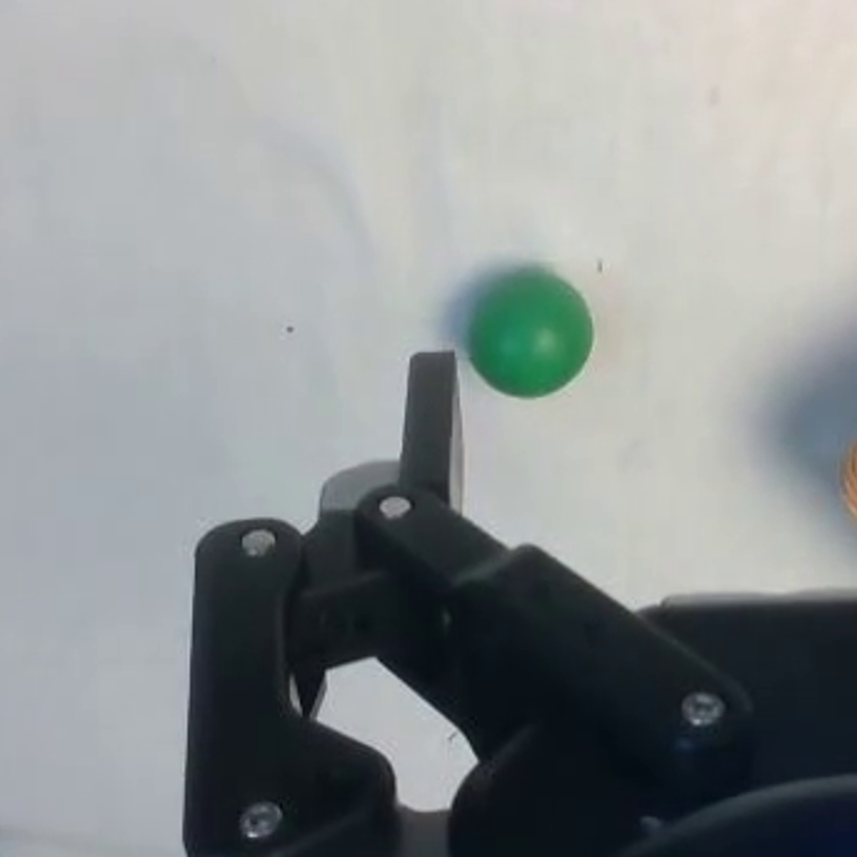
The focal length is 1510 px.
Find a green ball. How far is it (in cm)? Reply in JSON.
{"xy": [528, 328], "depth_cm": 50.8}
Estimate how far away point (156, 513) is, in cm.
59.8
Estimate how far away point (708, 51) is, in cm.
48.6
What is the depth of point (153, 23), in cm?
47.1
